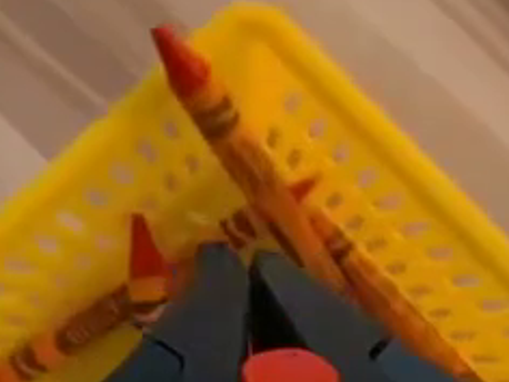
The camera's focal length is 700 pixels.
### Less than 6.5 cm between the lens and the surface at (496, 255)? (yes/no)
no

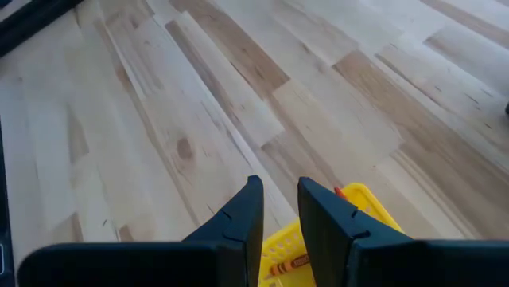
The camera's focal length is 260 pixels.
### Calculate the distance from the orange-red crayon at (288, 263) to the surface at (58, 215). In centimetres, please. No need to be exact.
30 cm

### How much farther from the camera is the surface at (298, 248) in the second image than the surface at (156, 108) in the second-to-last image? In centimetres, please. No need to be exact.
9 cm

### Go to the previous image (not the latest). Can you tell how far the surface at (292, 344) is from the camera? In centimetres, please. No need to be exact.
8 cm

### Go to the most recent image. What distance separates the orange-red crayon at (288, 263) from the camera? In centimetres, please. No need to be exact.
22 cm

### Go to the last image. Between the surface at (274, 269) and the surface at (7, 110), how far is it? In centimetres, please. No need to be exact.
52 cm

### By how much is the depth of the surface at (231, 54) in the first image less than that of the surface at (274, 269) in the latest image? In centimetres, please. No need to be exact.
9 cm

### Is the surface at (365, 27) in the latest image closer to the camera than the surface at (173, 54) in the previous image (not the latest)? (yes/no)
no

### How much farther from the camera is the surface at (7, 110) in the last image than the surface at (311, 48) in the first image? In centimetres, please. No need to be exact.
31 cm

